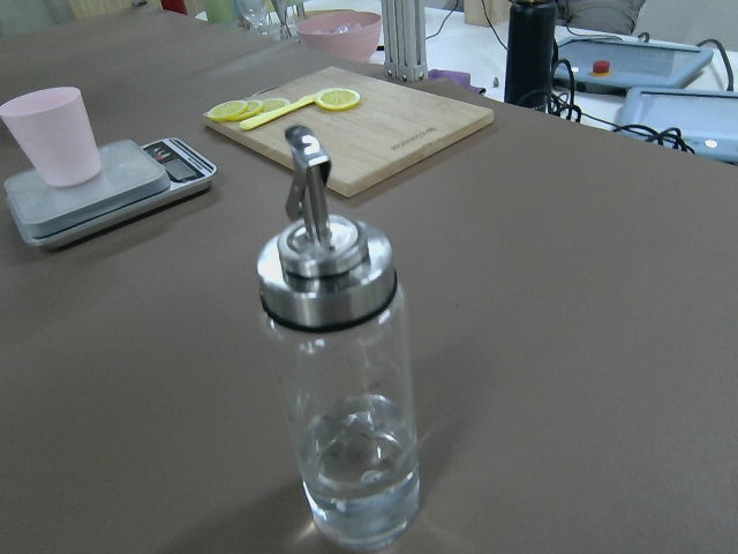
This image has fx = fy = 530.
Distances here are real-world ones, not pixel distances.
**I'd like to know the distance between the point at (318, 289) and the point at (285, 374).**
about 4.7 centimetres

**The point at (318, 289) is less than 10 centimetres from camera, true? Answer yes or no.**
no

**Say the depth of the point at (136, 531).**
about 29.1 centimetres

**Relative to the camera, is the point at (482, 523) nearer than the point at (285, 374)? Answer yes or no.**
no

**Please report the distance between the lens and the point at (630, 350).**
about 35.6 centimetres

**Please determine how far apart the point at (482, 523) and the point at (136, 531) are.**
about 18.7 centimetres

**Which is at a greater distance from the camera, the point at (238, 418) or the point at (14, 364)?**
the point at (14, 364)

